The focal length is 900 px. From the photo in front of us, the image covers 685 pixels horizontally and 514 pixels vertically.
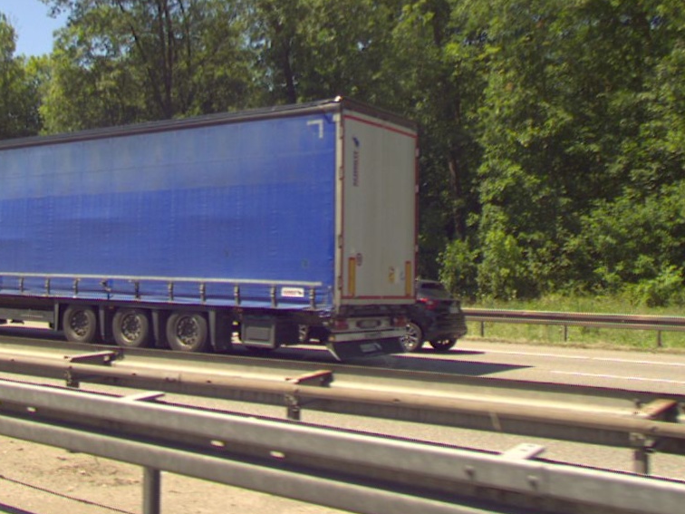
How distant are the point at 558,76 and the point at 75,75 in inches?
1185

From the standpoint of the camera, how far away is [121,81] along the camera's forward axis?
5413 cm

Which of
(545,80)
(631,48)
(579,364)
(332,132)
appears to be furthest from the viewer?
(631,48)

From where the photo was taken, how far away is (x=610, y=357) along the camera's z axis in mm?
19620

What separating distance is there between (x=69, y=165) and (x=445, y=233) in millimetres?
7667

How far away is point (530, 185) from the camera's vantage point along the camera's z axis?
1471 cm

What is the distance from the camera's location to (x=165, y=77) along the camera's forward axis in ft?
178

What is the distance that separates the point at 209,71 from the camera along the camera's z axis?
5739 centimetres

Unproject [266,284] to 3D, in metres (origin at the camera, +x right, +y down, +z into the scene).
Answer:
(-1.22, 0.42, 14.32)

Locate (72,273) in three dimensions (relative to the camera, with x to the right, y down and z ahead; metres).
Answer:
(-5.04, 0.31, 16.36)

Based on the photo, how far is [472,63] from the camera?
4743 centimetres

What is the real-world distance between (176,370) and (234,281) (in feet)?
6.14

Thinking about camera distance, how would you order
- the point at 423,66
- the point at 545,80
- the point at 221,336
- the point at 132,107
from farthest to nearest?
1. the point at 132,107
2. the point at 423,66
3. the point at 545,80
4. the point at 221,336

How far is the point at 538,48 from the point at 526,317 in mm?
27079

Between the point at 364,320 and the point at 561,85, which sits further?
the point at 561,85

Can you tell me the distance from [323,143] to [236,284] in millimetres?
2576

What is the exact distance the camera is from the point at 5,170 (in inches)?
688

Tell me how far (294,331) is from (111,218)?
4283mm

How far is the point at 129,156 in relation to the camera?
15774mm

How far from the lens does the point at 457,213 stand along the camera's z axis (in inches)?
500

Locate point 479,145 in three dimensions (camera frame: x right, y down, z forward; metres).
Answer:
(1.82, -1.50, 13.11)

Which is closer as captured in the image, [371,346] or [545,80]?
[371,346]

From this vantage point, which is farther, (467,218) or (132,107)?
(132,107)
